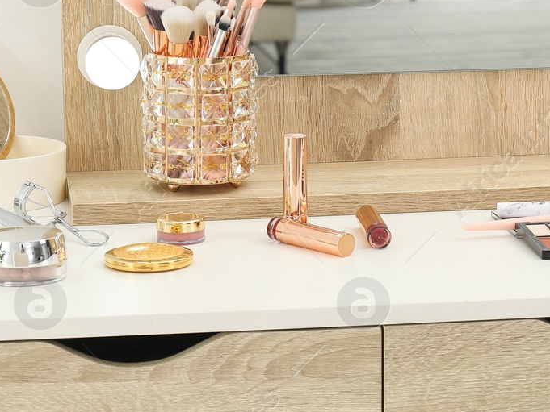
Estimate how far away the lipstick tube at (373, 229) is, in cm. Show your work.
Edge pixels: (364, 205), (384, 248)
Actual span parallel to the image plane ≈ 3.8 cm
Span in pixels = √((384 - 364)² + (248 - 205)²) = 47 px
Focal length ≈ 2720 px
Depth = focal length · actual span / span in pixels = 2720 · 3.8 / 47 = 219.9 cm
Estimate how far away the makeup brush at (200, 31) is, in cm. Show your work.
Edge pixels: (210, 0), (195, 57)
Actual span parallel to the image plane ≈ 5.0 cm
Span in pixels = √((210 - 195)² + (57 - 0)²) = 59 px
Depth = focal length · actual span / span in pixels = 2720 · 5.0 / 59 = 230.5 cm
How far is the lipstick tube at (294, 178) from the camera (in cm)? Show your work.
Edge pixels: (295, 133), (295, 220)
Actual span parallel to the image plane ≈ 7.1 cm
Span in pixels = 220 - 133 = 87 px
Depth = focal length · actual span / span in pixels = 2720 · 7.1 / 87 = 222.0 cm
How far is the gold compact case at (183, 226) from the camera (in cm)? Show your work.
Edge pixels: (156, 228), (205, 228)
Actual span parallel to the image plane ≈ 4.0 cm
Span in pixels = 205 - 156 = 49 px
Depth = focal length · actual span / span in pixels = 2720 · 4.0 / 49 = 222.0 cm
